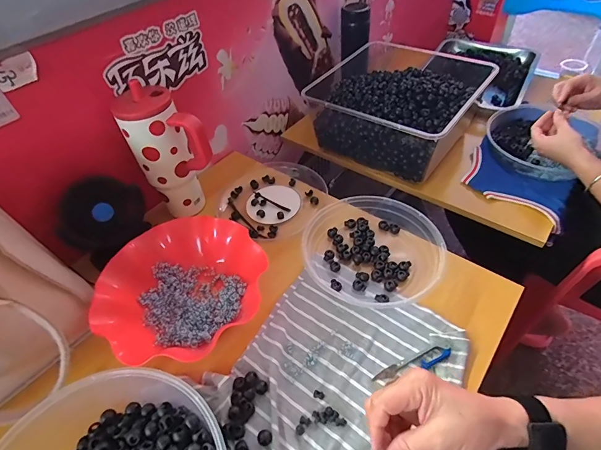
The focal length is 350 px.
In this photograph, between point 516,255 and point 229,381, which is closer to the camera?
point 229,381

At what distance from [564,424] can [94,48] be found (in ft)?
2.253

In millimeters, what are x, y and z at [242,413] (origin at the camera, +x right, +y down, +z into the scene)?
(-66, 214, 398)

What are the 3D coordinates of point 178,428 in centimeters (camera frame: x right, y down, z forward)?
(-12.5, 20.7, 35.8)

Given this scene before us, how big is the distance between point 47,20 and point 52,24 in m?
0.015

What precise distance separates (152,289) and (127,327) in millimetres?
74

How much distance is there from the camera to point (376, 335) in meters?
0.464

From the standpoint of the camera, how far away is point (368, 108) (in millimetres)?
687

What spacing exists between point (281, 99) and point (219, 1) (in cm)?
26.8

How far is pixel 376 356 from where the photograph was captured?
0.444m

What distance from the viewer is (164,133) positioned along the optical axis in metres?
0.520

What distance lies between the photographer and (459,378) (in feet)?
1.357

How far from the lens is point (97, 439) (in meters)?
0.362

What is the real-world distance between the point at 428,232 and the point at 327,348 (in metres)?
0.246

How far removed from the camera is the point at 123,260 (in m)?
0.520

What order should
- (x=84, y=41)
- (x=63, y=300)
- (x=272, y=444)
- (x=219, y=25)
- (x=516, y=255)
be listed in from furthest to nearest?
1. (x=516, y=255)
2. (x=219, y=25)
3. (x=84, y=41)
4. (x=63, y=300)
5. (x=272, y=444)

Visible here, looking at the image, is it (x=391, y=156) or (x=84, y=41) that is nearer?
(x=84, y=41)

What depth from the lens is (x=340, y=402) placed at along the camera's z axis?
0.411 meters

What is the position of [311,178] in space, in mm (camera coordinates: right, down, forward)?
(22, -89, 676)

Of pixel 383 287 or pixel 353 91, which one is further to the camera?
pixel 353 91

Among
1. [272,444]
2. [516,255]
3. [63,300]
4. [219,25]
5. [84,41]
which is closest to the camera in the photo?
[272,444]

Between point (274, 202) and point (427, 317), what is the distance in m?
0.323

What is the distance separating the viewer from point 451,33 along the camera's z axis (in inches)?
59.01
